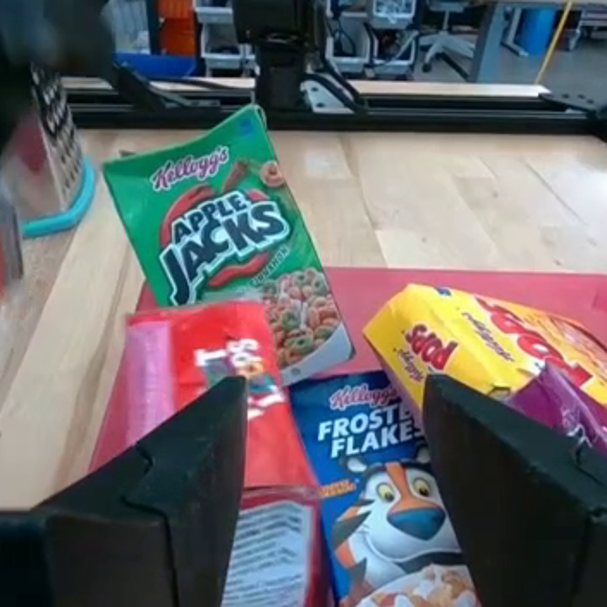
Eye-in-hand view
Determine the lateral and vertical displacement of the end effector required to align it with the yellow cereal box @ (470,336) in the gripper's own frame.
Aligning the claw with the yellow cereal box @ (470,336) in the gripper frame takes 6.4 cm to the right and 3.3 cm down.
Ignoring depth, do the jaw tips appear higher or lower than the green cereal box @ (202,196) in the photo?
The jaw tips are lower in the photo.
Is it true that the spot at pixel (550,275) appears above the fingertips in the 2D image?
Yes.
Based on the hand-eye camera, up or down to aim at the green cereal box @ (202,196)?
From the wrist cam's viewpoint, getting the tool on the green cereal box @ (202,196) means going up.
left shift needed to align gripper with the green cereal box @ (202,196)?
yes
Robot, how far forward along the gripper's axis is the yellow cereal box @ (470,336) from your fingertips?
Along the gripper's pointing direction, the yellow cereal box @ (470,336) lies ahead of the fingertips by 10.4 cm.
